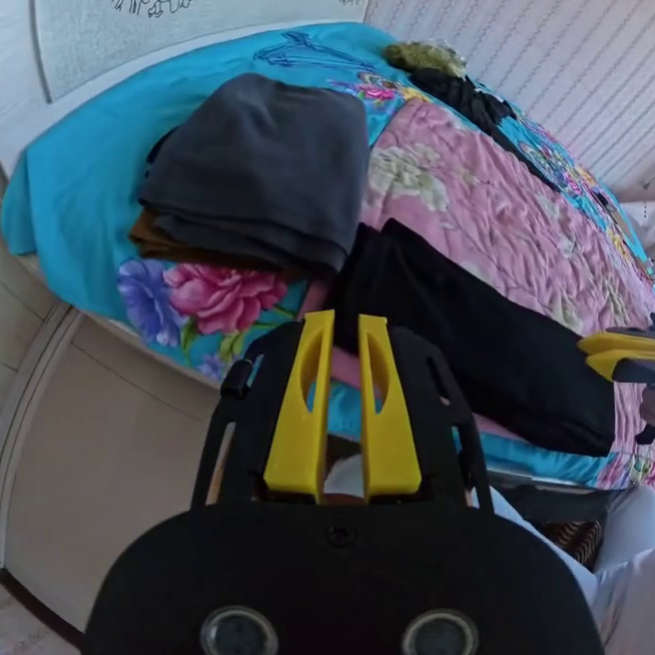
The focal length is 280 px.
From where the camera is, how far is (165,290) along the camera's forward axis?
1.015 ft

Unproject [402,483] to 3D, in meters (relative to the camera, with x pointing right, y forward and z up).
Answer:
(0.017, 0.061, -0.038)

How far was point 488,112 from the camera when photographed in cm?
89.9

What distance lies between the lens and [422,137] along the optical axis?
58.6 centimetres

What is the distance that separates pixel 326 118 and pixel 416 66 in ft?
3.432

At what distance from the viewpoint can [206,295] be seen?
31.6 cm

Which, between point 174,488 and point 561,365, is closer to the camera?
point 561,365

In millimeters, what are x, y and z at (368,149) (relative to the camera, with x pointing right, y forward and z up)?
(56, 361, 262)

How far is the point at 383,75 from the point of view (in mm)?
781

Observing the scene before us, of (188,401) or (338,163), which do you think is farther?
(188,401)

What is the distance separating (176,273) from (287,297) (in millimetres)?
139

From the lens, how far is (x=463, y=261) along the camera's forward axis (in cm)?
40.0

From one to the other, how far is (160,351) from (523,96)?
259.4 centimetres

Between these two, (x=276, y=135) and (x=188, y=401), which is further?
(x=188, y=401)

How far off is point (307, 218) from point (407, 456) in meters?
0.264

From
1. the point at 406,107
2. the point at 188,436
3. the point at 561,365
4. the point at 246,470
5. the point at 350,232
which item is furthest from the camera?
the point at 188,436

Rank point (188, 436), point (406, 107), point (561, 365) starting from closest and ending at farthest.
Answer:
1. point (561, 365)
2. point (406, 107)
3. point (188, 436)

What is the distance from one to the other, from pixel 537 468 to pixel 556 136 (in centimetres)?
251.8

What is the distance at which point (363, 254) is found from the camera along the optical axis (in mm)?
319

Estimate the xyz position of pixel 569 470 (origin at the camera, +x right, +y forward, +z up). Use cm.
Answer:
(46.6, 38.2, -29.3)

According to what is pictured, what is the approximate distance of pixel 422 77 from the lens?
2.704 feet

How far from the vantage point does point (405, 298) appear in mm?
320

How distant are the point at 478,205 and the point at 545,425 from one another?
1.506ft
